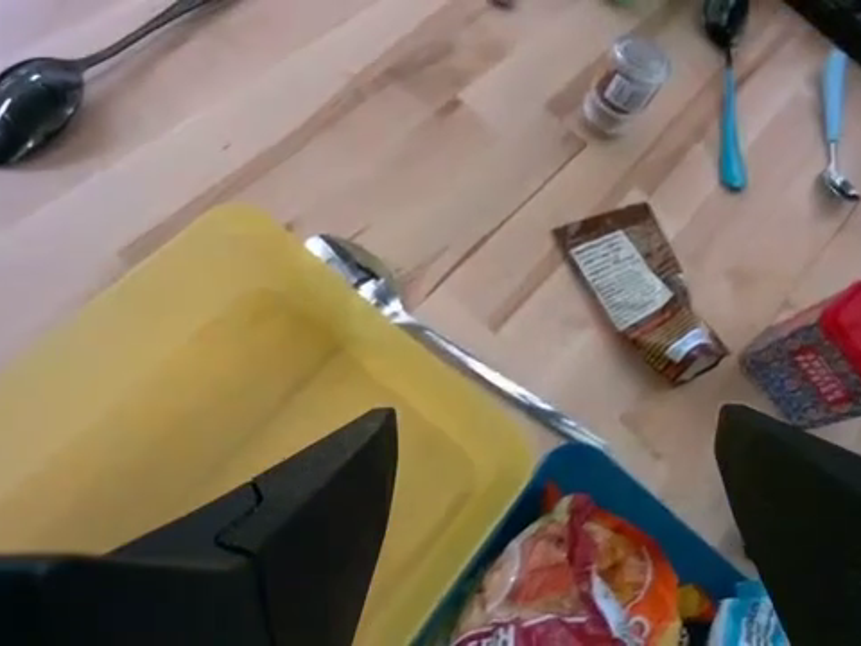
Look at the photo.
Query: what sideways move puts the gripper in line with the yellow tray at (198, 413)?
A. left 6 inches
B. right 6 inches
Result: A. left 6 inches
Query: Is the robot's tool lined up with the brown food packet at (639, 291), allowing 2 inches of error?
A. Yes
B. No
Result: B. No
Query: What's the camera depth reading for the yellow tray at (198, 413)?
A. 11 inches
B. 6 inches
Result: A. 11 inches
Query: sideways move needed to align with the red spice tin at (842, 356)?
A. left 7 inches
B. right 7 inches
Result: B. right 7 inches
Query: Is the brown food packet at (639, 291) beyond where the jaws end up after a 13 inches advance along their pointing direction?
A. Yes
B. No
Result: B. No
Query: How far must the jaws travel forward to reach the level of the red spice tin at (842, 356)?
A. 8 inches
B. 20 inches
C. 5 inches
D. 12 inches
Result: A. 8 inches
